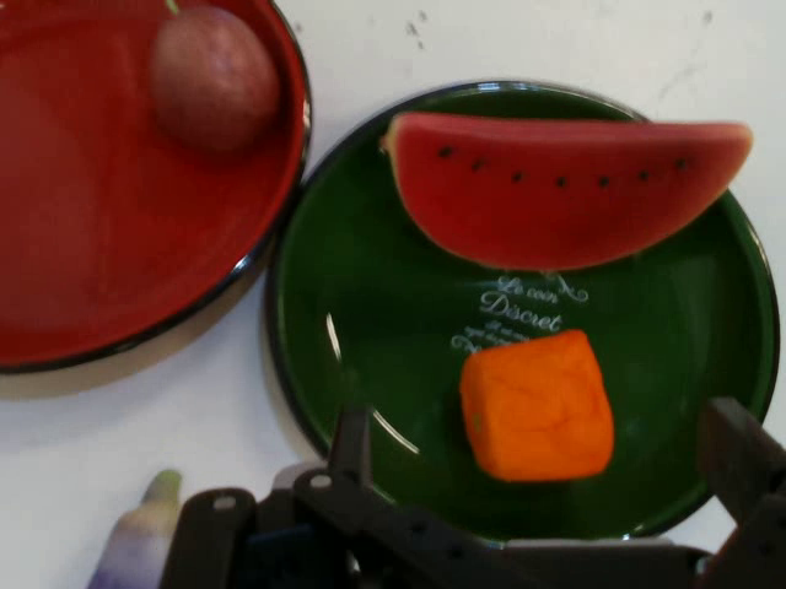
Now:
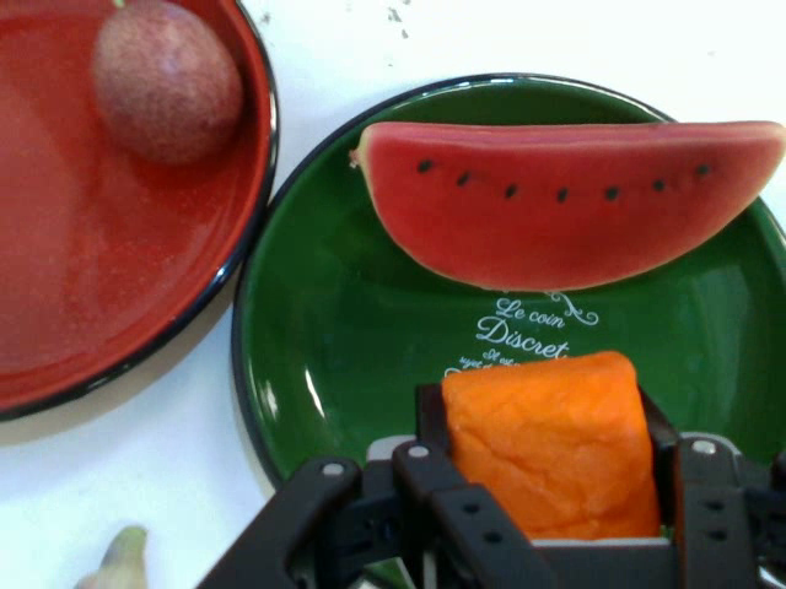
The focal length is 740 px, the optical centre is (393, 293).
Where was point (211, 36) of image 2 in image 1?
[255, 39]
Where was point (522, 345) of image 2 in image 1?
[520, 317]
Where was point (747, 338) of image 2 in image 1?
[717, 314]
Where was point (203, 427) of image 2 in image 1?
[239, 382]
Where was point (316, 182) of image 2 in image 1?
[344, 169]
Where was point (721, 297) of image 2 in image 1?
[696, 279]
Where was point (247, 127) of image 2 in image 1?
[283, 119]
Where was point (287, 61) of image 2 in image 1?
[316, 65]
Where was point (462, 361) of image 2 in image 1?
[467, 330]
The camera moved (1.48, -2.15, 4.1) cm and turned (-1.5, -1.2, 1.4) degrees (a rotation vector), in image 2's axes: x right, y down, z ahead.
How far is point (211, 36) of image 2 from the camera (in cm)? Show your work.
In image 1: (255, 39)
Lens distortion: small
Corrected for the turn = (255, 39) rotated by (1.5, 1.2, -1.4) degrees = (263, 21)
Parallax in x = 263 − 211 = 52 px
Pixels from centre = 263 − 393 = -130 px
Depth = (focal length × move right − pixels from centre × move ahead) ÷ parallax = (740 × 1.48 − (-130) × 4.1) ÷ 52 = (1095.2 − (-533)) ÷ 52 = 1628.2 ÷ 52 = 31.3 cm
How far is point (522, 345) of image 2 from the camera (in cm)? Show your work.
In image 1: (520, 317)
Lens distortion: small
Corrected for the turn = (520, 317) rotated by (1.5, 1.2, -1.4) degrees = (536, 294)
Parallax in y = 294 − 345 = -51 px
Pixels from centre = 294 − 293 = 1 px
Depth = (focal length × move down − pixels from centre × move ahead) ÷ parallax = (740 × (-2.15) − 1 × 4.1) ÷ (-51) = (-1591 − 4.1) ÷ (-51) = -1595.1 ÷ (-51) = 31.3 cm
